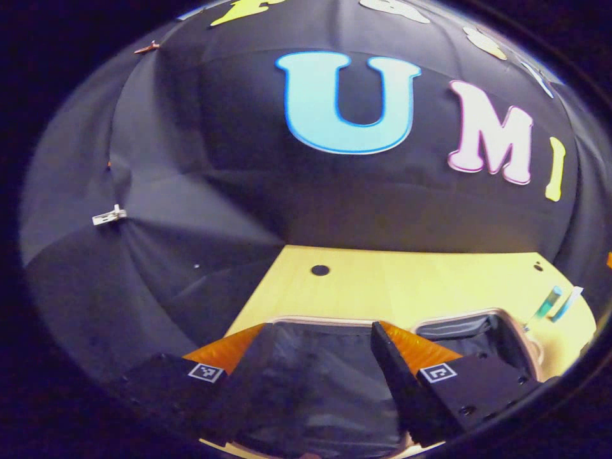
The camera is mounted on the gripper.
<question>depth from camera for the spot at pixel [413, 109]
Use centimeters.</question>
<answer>About 33cm from the camera.</answer>
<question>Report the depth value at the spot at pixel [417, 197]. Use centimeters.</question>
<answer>I'd say 46cm.</answer>
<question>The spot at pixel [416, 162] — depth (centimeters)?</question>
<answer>Estimated at 41cm.</answer>
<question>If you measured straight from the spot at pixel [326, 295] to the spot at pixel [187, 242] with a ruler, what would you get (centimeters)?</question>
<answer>Just about 40cm.</answer>
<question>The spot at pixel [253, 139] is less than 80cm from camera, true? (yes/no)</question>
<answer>yes</answer>
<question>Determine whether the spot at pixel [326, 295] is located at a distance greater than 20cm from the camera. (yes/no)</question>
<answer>yes</answer>
